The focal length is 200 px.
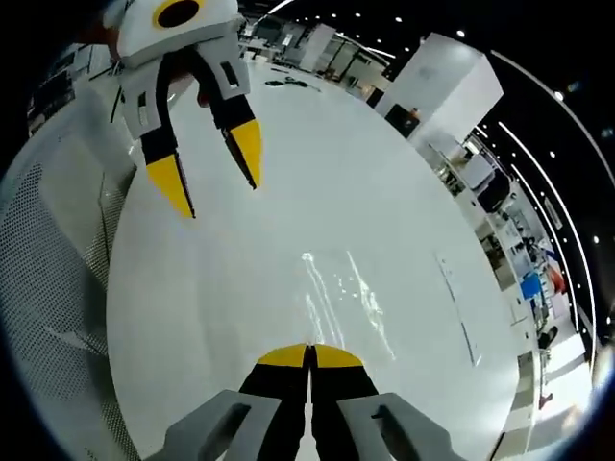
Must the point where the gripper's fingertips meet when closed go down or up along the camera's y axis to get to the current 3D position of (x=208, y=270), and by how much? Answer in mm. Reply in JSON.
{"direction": "up", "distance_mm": 30}

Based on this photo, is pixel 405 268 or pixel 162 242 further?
pixel 405 268

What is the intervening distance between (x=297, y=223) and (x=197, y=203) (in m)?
0.137

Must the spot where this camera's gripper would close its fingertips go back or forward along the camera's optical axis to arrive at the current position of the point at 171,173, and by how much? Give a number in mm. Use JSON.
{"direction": "back", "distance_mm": 20}

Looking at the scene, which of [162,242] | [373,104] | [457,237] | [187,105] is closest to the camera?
[162,242]

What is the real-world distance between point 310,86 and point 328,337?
116.2 centimetres

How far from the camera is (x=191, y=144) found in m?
0.273

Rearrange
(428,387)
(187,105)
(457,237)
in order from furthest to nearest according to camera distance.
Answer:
(457,237) → (187,105) → (428,387)

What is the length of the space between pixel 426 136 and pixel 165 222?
113.29 inches

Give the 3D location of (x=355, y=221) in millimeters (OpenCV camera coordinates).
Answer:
(79, -42, 335)

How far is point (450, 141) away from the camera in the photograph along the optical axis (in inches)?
70.85

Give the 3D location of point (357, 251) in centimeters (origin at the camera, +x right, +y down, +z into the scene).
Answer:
(7.5, 0.8, 29.9)

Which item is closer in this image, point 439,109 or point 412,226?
point 412,226

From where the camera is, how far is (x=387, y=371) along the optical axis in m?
0.211

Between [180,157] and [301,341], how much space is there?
0.310m

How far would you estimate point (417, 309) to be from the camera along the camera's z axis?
11.44 inches

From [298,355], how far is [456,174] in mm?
2561

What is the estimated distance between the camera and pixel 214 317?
0.557 feet

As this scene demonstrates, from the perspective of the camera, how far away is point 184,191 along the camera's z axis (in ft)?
0.387

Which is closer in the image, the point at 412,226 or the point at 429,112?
the point at 412,226

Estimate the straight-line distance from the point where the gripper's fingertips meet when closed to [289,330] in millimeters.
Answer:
80

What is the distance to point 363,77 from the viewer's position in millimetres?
4205

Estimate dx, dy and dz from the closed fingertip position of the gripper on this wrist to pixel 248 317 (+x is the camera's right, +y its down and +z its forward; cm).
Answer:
(-7.0, 1.5, 5.7)

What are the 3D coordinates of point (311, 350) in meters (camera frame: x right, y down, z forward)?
(0.002, 0.056, 0.099)

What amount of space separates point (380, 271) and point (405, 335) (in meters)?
0.108

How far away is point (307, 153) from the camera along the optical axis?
1.292 ft

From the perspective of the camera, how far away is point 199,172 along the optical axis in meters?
0.250
